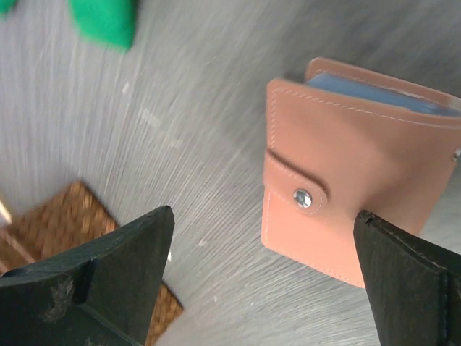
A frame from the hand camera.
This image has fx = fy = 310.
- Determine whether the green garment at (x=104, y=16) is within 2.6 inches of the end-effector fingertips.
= no
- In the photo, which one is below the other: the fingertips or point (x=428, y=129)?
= the fingertips
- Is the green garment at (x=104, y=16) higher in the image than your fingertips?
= yes
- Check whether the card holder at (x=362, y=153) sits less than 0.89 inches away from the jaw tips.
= no
